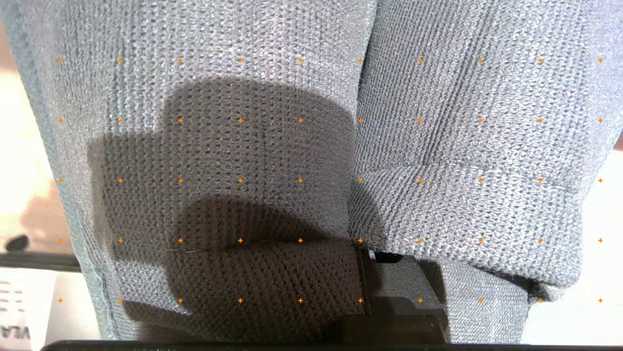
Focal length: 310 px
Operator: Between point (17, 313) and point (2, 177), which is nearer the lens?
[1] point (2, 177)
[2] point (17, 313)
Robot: 2
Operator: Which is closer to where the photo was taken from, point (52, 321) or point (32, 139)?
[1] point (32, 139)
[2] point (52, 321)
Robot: 2
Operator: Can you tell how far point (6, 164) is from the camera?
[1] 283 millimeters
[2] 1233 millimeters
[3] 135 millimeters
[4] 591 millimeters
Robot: 4
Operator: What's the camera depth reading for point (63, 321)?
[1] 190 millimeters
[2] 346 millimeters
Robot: 2
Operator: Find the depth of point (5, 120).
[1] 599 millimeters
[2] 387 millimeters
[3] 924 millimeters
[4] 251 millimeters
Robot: 1
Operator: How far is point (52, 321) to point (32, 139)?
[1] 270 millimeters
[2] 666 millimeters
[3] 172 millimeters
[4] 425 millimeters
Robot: 4
